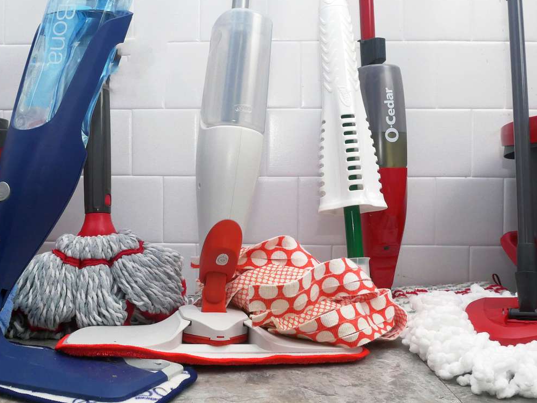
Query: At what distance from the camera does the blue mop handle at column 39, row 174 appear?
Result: around 81.0 centimetres
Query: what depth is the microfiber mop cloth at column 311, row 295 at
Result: around 90.4 centimetres
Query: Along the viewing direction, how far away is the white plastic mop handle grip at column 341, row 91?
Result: around 103.0 centimetres
